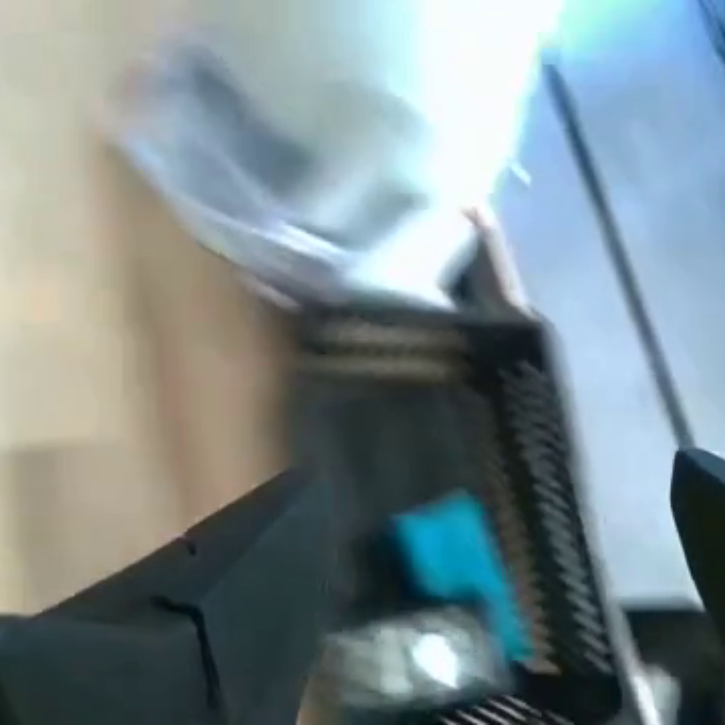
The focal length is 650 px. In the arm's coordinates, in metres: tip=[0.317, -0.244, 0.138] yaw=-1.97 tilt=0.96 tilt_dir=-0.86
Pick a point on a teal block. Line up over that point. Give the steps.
Teal block: at (450, 554)
Going straight down, the gripper lands at: (257, 578)
Gap right in the picture ≈ 0.063 m
Gap up in the picture ≈ 0.011 m
Picture right, in the arm's axes = (cos(yaw), sin(yaw)) = (cos(-1.97), sin(-1.97)) = (-0.389, -0.921)
Picture up, in the arm's axes = (-sin(yaw), cos(yaw)) = (0.921, -0.389)
Move = gap right × picture right + gap up × picture up = 0.063 × (-0.389, -0.921) + 0.011 × (0.921, -0.389) = (-0.014, -0.062) m
New position = tip + move = (0.317, -0.244) + (-0.014, -0.062) = (0.303, -0.306) m
Length of the move = √((-0.014)² + (-0.062)²) = 0.064 m
Lined up before the move (within 0.02 m)? 0.064 ≥ 0.02, so no
